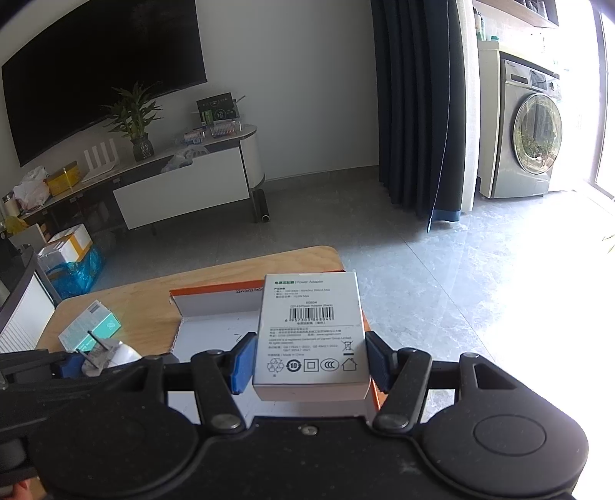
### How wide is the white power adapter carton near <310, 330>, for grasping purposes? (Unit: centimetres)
roughly 5.0 cm

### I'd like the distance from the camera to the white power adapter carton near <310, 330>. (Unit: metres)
roughly 0.133 m

